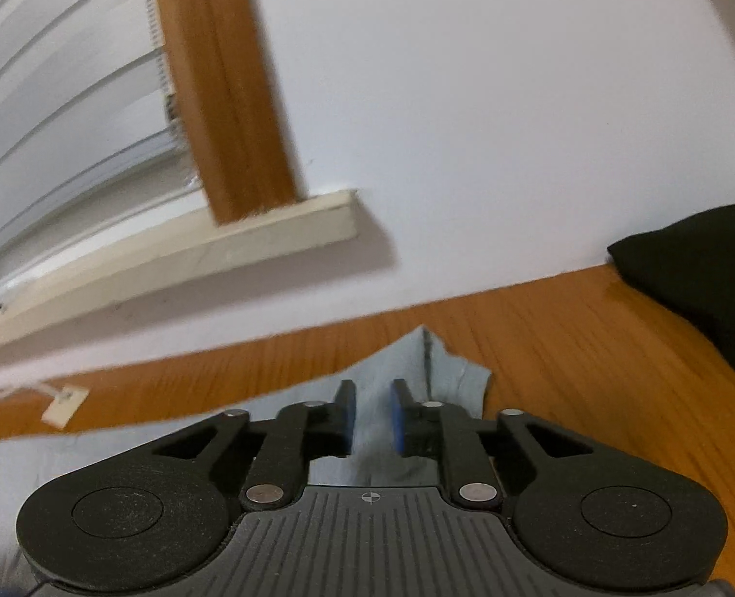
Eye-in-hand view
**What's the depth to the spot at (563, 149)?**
Approx. 272 mm

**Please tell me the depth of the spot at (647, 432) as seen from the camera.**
Approx. 156 mm

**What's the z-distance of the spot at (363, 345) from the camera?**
Approx. 289 mm

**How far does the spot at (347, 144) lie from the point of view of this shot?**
Approx. 256 mm

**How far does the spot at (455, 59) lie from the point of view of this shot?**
Approx. 230 mm

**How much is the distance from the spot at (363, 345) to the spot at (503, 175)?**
Approx. 186 mm

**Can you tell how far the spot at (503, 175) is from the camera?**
Approx. 279 mm

